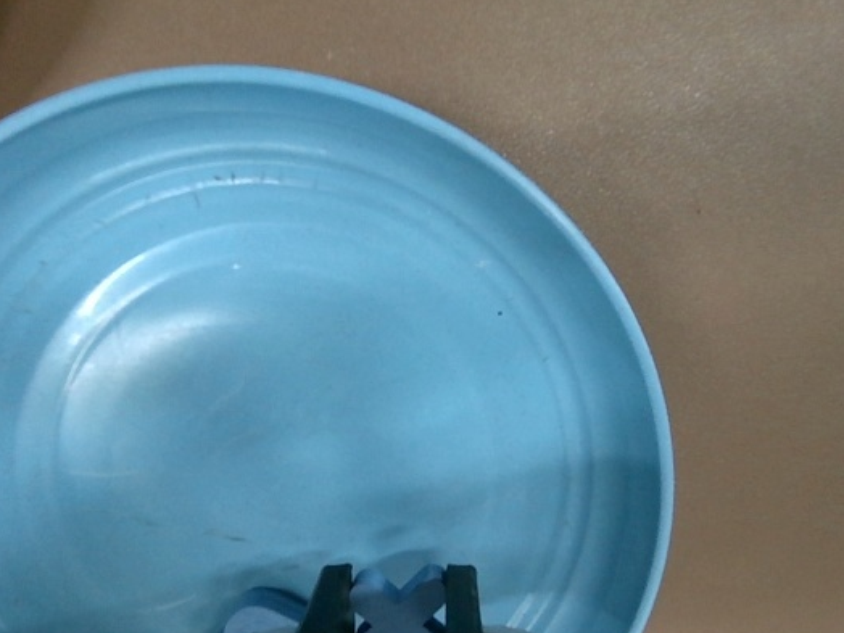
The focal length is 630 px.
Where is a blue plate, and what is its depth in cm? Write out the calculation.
Position in the image: (258, 330)
Edge pixels: (214, 68), (297, 592)
Apparent size = sqrt((297 - 214)**2 + (592 - 68)**2) = 531 px
Actual size ~ 13.1 cm
Depth = focal length * actual size / apparent size = 630 * 13.1 / 531 = 15.5 cm
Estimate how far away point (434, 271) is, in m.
0.153
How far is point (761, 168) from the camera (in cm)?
16.0
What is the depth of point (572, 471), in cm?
16.3
